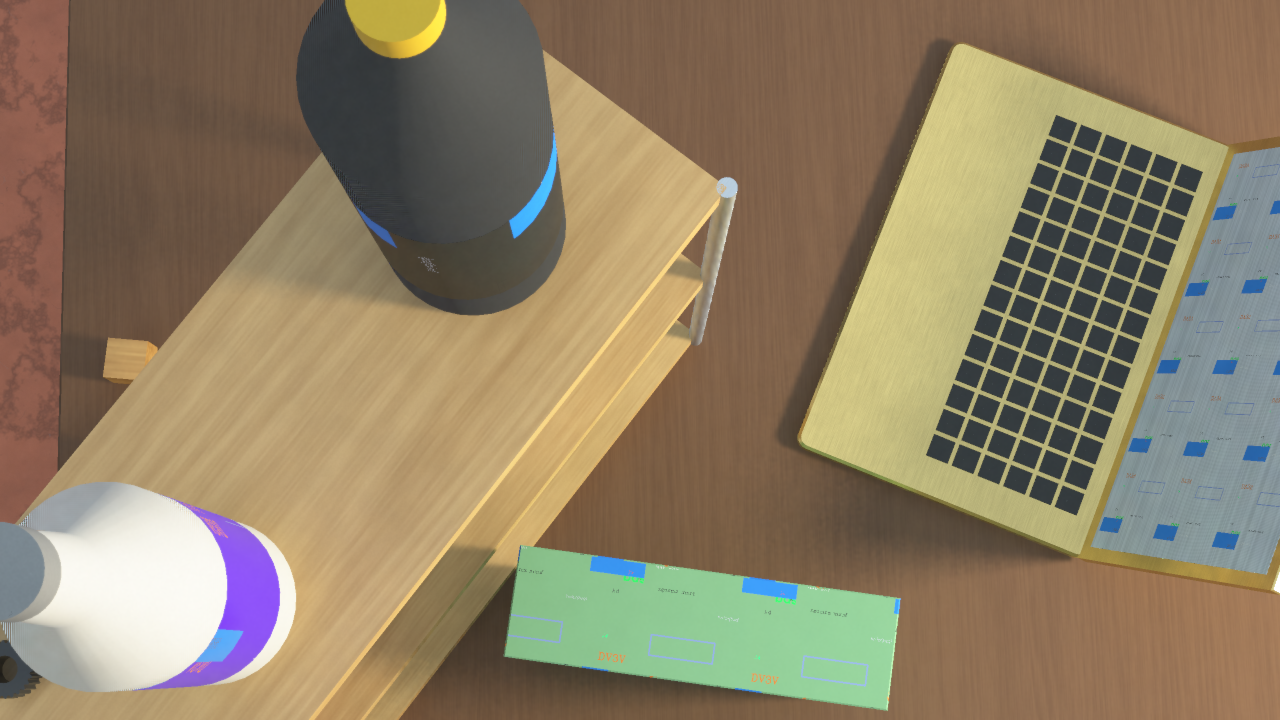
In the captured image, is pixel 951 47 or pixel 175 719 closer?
pixel 175 719

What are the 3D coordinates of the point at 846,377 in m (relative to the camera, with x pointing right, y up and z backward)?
(0.144, -0.012, -1.298)

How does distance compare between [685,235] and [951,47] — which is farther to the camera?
[951,47]

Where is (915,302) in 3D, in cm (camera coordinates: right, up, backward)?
(19.3, 4.0, -130.7)

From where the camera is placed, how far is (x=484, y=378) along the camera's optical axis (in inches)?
34.52

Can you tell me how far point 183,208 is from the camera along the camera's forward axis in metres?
1.33

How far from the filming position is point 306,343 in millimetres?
879

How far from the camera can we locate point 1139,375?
1.30 meters

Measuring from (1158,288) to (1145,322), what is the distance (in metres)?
0.03

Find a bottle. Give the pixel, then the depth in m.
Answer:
(441, 142), 0.633 m

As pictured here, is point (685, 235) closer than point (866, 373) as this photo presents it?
Yes

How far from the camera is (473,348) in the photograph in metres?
0.88

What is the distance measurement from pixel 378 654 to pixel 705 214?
0.34 meters

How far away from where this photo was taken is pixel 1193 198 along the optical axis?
1.32 meters

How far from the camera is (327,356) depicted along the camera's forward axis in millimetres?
878

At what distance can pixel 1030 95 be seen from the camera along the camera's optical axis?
4.367 feet

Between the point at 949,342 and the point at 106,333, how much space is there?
592 millimetres

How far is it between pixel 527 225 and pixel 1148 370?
0.67 metres
